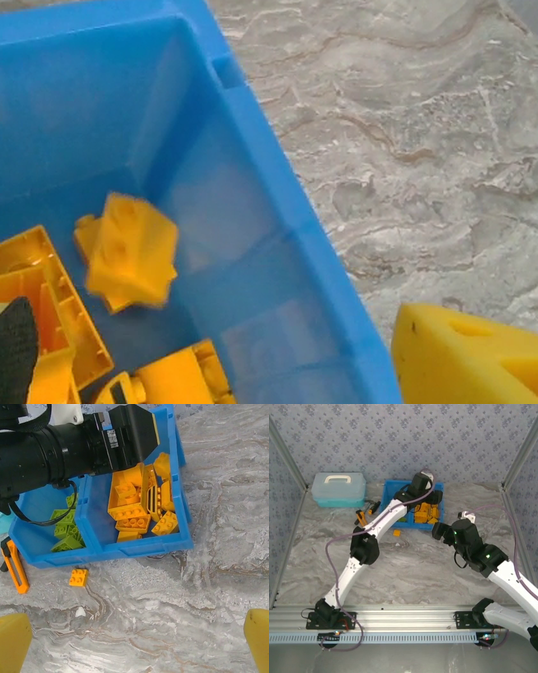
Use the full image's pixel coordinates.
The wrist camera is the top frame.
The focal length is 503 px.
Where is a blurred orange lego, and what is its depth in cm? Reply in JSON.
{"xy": [125, 250], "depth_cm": 20.5}
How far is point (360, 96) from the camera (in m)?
0.324
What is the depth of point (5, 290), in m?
0.154
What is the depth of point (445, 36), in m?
0.376
